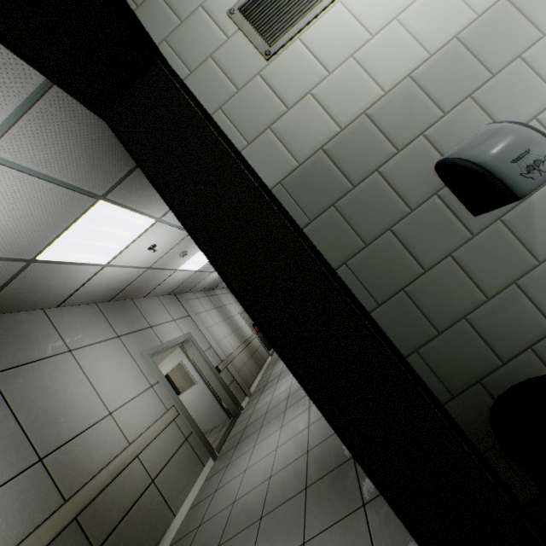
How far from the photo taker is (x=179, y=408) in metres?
4.62

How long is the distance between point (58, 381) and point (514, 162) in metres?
4.48

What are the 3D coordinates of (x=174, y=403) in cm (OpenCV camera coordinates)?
(-167, 222, 463)

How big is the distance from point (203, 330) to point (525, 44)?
23.4 ft

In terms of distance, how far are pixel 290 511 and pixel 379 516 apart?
0.89 metres

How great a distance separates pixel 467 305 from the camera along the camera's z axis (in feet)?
3.92

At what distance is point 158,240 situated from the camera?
4.17 meters

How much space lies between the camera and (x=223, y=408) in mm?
6215

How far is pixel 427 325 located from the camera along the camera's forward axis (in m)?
1.22

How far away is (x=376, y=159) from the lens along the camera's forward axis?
1264mm

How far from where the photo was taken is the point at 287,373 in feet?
21.2

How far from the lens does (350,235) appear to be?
128cm

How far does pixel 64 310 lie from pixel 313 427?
385cm

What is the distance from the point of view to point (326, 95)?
130 cm

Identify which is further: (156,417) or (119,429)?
(156,417)

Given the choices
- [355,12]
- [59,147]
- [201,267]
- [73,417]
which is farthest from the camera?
[201,267]

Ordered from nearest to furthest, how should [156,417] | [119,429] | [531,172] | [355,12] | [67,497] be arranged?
[531,172] → [355,12] → [67,497] → [119,429] → [156,417]

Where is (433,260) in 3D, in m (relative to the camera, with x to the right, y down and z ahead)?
(0.72, -0.06, 1.22)

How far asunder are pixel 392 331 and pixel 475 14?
1.46 meters

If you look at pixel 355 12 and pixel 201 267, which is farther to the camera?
pixel 201 267

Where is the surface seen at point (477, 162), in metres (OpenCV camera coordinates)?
(0.77, -0.42, 1.04)

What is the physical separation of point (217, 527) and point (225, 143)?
356 cm
